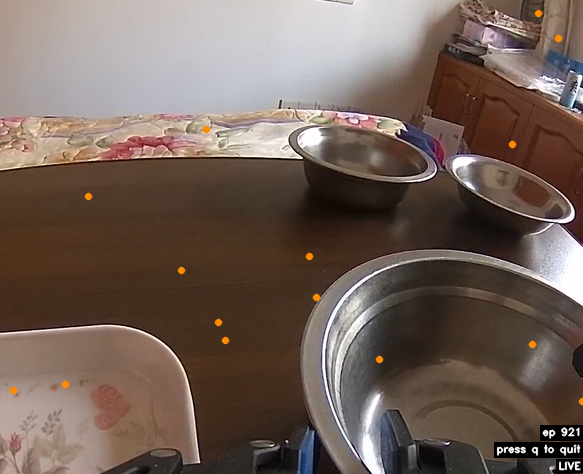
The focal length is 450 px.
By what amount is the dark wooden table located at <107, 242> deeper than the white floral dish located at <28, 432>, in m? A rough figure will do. 0.15
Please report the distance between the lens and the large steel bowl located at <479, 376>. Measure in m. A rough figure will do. 0.20
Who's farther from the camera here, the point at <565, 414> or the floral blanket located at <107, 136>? floral blanket located at <107, 136>
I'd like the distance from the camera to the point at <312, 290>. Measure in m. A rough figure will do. 0.29
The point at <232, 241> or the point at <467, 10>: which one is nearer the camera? point at <232, 241>
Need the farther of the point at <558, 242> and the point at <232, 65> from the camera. point at <232, 65>
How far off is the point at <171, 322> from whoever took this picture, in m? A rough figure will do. 0.25
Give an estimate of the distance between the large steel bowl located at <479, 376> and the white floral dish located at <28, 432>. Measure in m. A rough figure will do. 0.21
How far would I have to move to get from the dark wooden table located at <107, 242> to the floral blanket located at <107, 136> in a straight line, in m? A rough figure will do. 0.97
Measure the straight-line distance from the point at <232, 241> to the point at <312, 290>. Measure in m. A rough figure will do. 0.07
